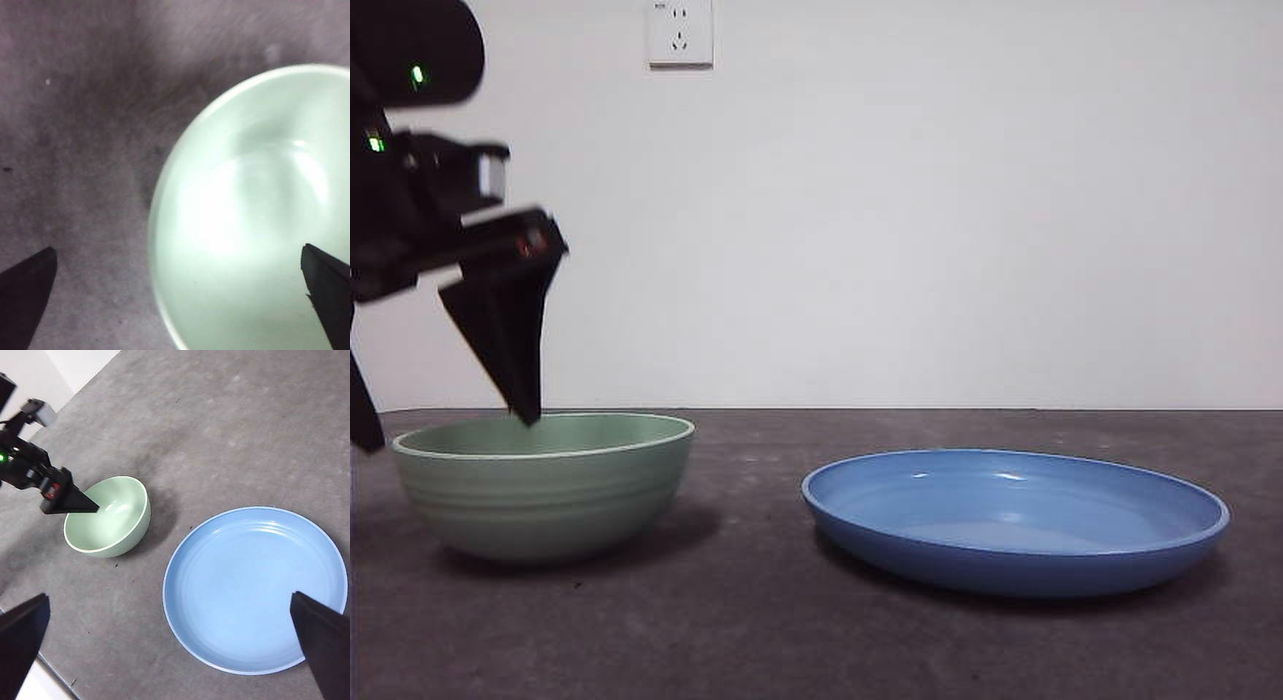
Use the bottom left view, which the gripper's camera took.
Query: Given the gripper's current pointing direction, how far ahead of the fingertips is the bowl at pixel column 110, row 517?
Result: The bowl at pixel column 110, row 517: 391 mm.
Query: How much space is there between your fingertips and the plate at pixel column 255, row 587?
Result: Approximately 275 mm.
Query: How far is the bowl at pixel column 110, row 517 laterally from where the fingertips are?
Result: 95 mm to the left, roughly.
